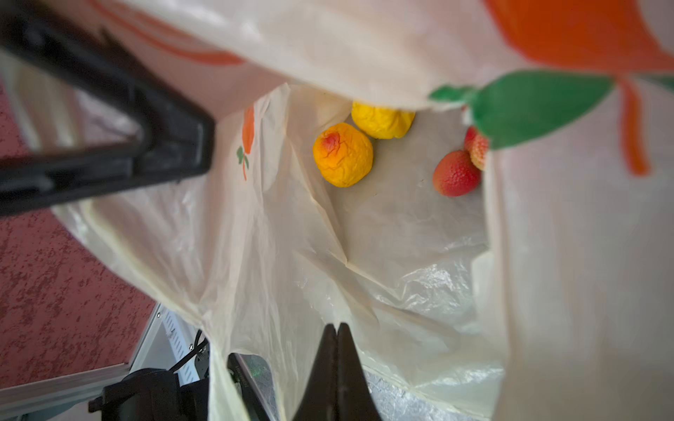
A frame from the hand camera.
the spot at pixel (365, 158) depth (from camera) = 23.3 centimetres.
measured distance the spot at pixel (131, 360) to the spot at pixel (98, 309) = 16.0 centimetres.
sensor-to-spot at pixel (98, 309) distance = 45.7 centimetres.
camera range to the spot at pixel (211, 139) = 5.6 centimetres.
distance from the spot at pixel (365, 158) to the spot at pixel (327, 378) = 19.0 centimetres.
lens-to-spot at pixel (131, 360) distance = 53.7 centimetres.
